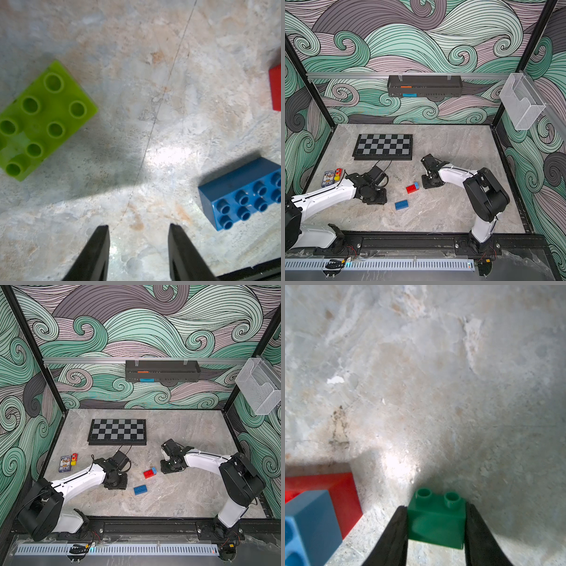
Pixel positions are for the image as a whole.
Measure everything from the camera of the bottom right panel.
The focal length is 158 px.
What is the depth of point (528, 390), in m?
0.08
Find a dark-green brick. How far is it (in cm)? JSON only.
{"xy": [436, 526], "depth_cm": 8.2}
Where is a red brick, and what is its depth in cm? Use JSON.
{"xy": [346, 499], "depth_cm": 9.5}
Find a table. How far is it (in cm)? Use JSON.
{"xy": [447, 382], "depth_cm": 8.1}
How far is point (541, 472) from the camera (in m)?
0.08
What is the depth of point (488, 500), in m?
0.09
